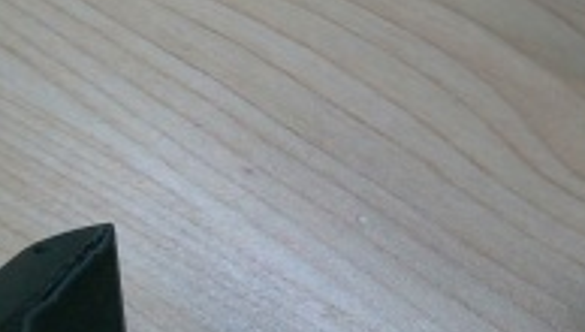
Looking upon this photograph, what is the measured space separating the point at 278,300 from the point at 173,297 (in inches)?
0.73

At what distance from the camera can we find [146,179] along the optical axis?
0.129m

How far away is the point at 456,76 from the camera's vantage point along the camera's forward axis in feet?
0.448

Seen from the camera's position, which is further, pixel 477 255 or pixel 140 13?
pixel 140 13

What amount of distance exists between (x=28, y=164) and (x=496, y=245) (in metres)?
0.091

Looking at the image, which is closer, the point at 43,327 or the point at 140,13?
the point at 43,327

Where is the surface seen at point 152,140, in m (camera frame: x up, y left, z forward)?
(0.005, 0.028, 0.134)

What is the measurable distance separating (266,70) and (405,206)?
44mm

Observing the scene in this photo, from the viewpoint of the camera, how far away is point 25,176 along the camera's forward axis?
132mm

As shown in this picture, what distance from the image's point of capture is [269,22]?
0.149m

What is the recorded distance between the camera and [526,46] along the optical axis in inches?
5.50

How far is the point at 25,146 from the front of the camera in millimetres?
136

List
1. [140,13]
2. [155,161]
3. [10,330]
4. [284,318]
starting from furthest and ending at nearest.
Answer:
[140,13] → [155,161] → [284,318] → [10,330]

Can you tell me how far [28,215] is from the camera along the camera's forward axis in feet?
0.415

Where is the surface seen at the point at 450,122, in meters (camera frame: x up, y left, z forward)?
(0.009, -0.032, 0.130)

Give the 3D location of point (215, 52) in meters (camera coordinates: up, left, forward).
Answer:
(0.024, 0.016, 0.146)

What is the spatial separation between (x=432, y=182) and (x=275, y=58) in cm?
4.5

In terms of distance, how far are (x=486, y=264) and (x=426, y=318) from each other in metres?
0.015

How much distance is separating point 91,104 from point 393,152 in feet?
0.208

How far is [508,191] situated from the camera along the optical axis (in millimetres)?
121

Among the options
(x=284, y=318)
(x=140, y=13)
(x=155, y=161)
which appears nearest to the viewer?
(x=284, y=318)

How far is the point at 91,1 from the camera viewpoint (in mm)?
158

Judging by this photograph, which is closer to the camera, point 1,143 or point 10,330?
point 10,330
